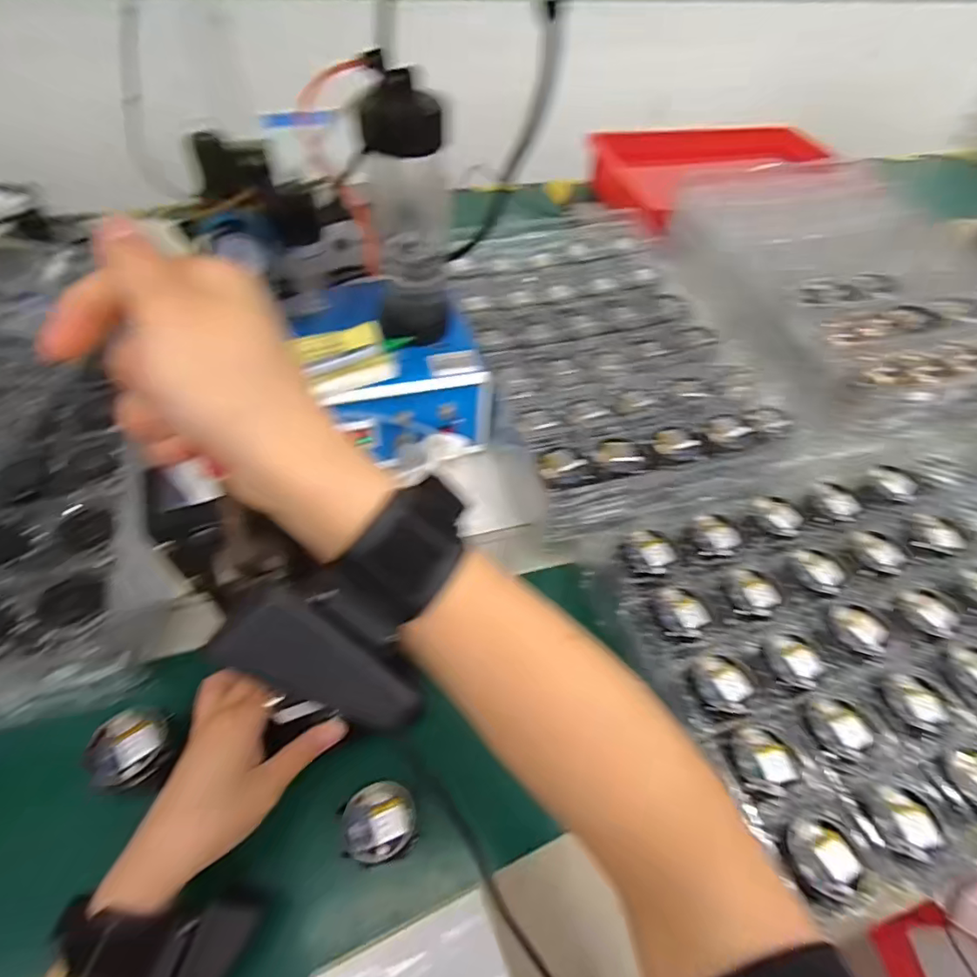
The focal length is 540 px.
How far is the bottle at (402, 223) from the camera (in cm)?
44.2
